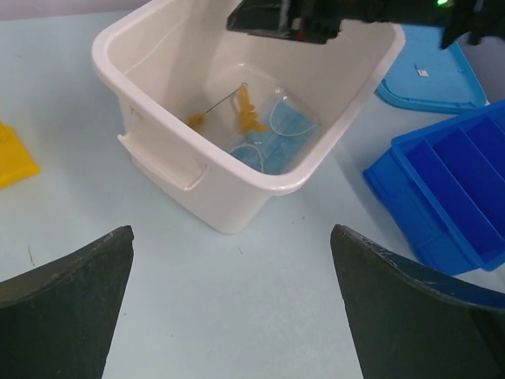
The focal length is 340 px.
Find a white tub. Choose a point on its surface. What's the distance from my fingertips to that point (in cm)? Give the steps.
Where the fingertips would meet: at (231, 233), depth: about 14.9 cm
White tub: at (169, 55), depth: about 40.9 cm
Ahead = object depth - fingertip depth = 40.9 - 14.9 = 26.0 cm
Right of the fingertips: about -7.8 cm
Down from the fingertips: about -18.4 cm
Total distance = sqrt(ahead^2 + right^2 + down^2) = sqrt(26.0^2 + (-7.8)^2 + (-18.4)^2) = 32.8 cm
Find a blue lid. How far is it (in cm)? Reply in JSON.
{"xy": [433, 79], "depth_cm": 68.1}
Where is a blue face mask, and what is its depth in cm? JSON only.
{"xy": [270, 151], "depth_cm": 50.9}
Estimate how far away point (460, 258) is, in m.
0.422
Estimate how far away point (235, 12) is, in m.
0.341
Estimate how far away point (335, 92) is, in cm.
52.1
